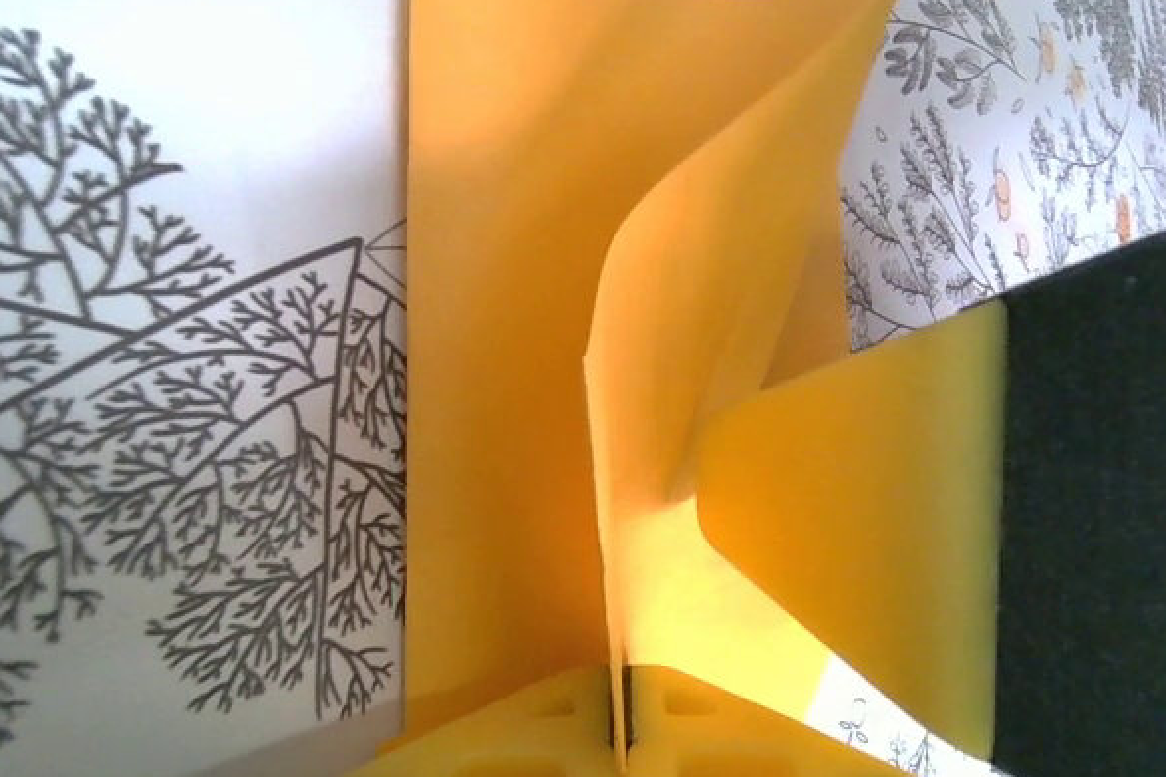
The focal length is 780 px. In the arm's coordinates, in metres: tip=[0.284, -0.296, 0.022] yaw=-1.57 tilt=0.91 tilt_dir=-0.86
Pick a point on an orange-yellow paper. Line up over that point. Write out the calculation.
Orange-yellow paper: pixel (604, 106)
Where the gripper would land: (619, 703)
Gap right in the picture ≈ -0.001 m
Gap up in the picture ≈ 0.075 m
Picture right, in the arm's axes = (cos(yaw), sin(yaw)) = (cos(-1.57), sin(-1.57)) = (0.001, -1.000)
Picture up, in the arm's axes = (-sin(yaw), cos(yaw)) = (1.000, 0.001)
Move = gap right × picture right + gap up × picture up = -0.001 × (0.001, -1.000) + 0.075 × (1.000, 0.001) = (0.075, 0.001) m
New position = tip + move = (0.284, -0.296) + (0.075, 0.001) = (0.359, -0.295) m
Distance to move = √(0.075² + 0.001²) = 0.075 m
Lined up before moving (within 0.02 m)? 0.075 ≥ 0.02, so no
